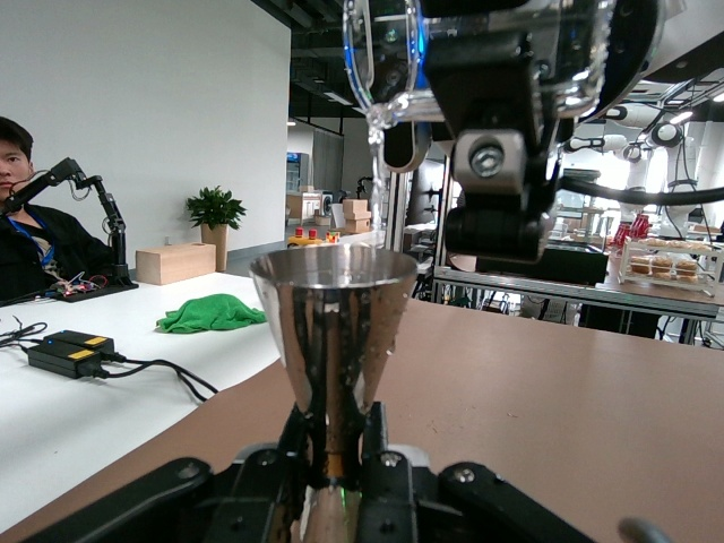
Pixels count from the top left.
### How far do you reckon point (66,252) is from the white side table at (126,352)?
Estimated: 35 in.

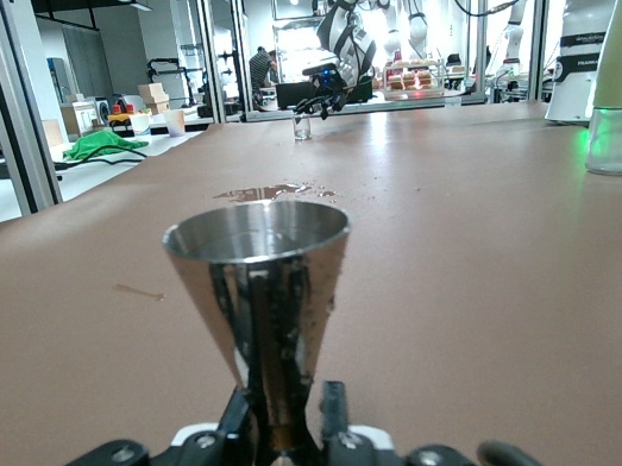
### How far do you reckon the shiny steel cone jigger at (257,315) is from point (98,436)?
Estimated: 7 in.

